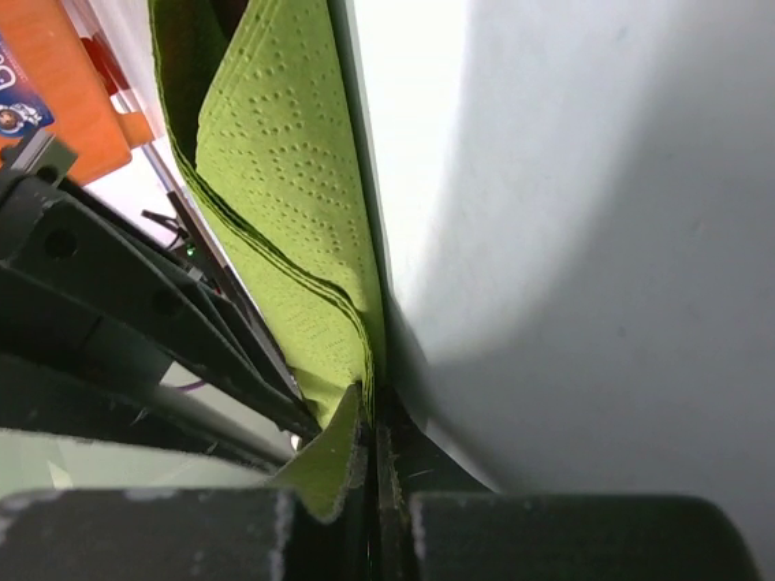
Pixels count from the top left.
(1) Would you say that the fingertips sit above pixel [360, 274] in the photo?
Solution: No.
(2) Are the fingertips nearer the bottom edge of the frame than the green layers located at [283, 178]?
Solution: Yes.
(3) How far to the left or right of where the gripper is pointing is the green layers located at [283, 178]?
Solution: Taken left-right from the claw, the green layers located at [283, 178] is located 0.6 in left.
